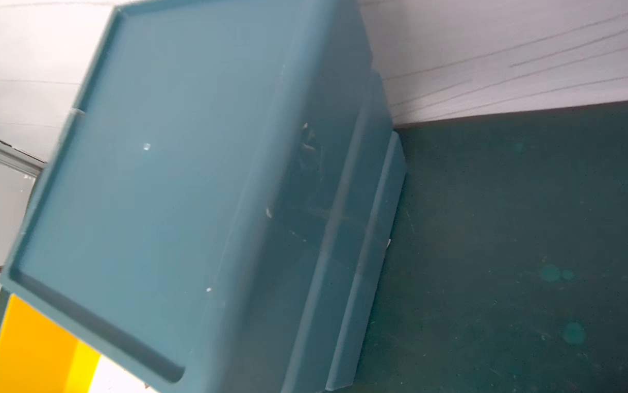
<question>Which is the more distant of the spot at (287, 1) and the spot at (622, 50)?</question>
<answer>the spot at (622, 50)</answer>
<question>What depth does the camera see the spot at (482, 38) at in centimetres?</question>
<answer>29.8 centimetres</answer>
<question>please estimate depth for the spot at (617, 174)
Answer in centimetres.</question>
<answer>32.4 centimetres</answer>
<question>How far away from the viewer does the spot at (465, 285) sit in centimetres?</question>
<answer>32.3 centimetres</answer>
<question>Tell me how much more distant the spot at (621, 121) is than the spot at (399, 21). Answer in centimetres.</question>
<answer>4.7 centimetres</answer>
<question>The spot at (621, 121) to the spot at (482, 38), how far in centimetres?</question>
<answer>14.0 centimetres</answer>
